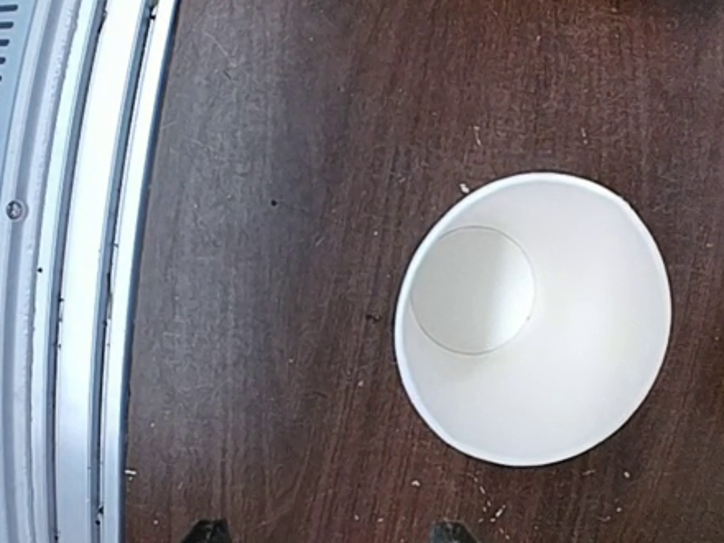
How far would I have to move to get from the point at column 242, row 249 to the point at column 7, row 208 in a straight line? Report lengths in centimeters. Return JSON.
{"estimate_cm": 13.4}
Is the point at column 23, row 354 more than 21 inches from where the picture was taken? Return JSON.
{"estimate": false}
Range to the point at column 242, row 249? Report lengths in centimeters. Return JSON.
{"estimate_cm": 26.5}
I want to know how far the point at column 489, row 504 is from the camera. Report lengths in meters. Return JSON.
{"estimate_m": 0.274}
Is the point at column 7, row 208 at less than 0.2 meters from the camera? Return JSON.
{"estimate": false}
